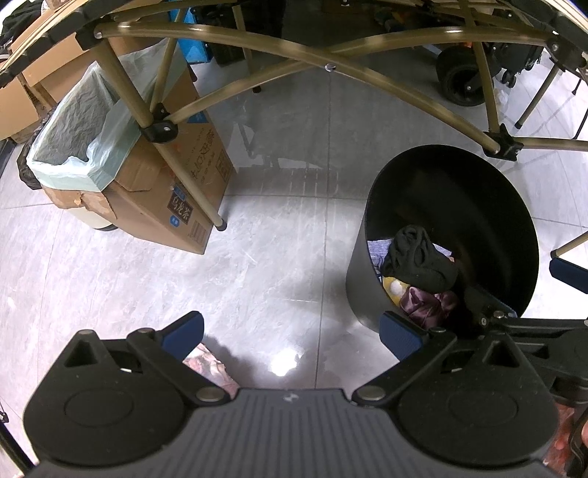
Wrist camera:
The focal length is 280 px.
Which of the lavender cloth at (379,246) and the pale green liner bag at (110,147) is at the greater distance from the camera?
lavender cloth
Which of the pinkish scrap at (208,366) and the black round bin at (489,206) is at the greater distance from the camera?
pinkish scrap
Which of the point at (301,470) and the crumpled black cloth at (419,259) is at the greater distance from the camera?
crumpled black cloth at (419,259)
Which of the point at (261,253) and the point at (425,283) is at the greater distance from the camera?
point at (261,253)
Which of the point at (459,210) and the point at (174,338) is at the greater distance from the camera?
point at (459,210)
